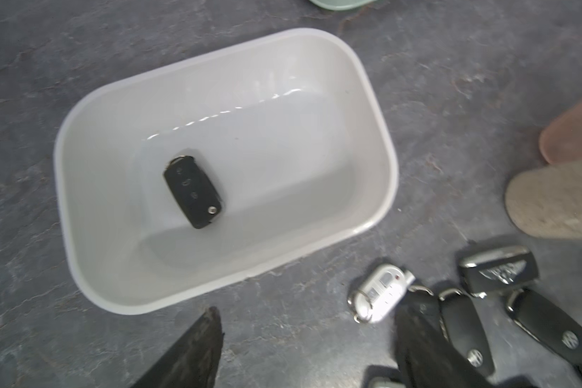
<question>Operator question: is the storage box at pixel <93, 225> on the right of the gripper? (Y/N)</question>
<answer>N.</answer>
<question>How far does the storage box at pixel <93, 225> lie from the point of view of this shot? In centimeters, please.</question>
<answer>18.9 centimetres.</answer>
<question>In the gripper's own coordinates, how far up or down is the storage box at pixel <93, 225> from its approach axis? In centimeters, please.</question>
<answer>2.6 centimetres down.</answer>
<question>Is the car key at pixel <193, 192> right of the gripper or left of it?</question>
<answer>Left.</answer>
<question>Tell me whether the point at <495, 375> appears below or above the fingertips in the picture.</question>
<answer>Below.</answer>
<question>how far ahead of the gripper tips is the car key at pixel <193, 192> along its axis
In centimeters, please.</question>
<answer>13.2 centimetres.</answer>
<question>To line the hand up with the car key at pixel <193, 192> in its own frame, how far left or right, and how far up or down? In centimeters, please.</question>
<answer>10.7 centimetres left, 2.0 centimetres down.</answer>
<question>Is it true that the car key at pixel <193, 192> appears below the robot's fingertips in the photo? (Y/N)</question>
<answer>N.</answer>
